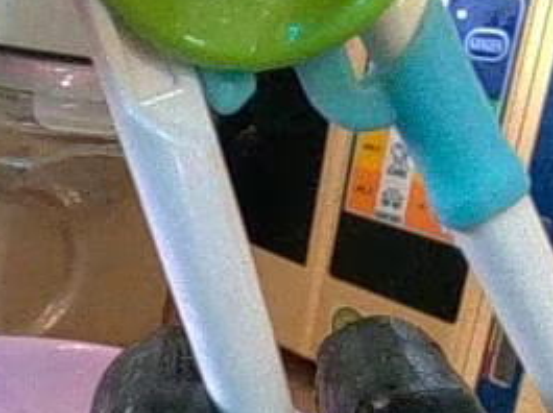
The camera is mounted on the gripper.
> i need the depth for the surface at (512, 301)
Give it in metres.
Its depth is about 0.076 m.
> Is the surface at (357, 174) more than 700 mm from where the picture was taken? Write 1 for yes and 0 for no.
0
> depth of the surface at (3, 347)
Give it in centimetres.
That's 24.9 cm.
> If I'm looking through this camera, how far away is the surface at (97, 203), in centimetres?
Roughly 37.7 cm from the viewpoint.
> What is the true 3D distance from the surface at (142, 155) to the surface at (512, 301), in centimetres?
Close to 3.5 cm.
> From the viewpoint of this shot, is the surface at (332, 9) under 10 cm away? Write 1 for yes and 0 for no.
1
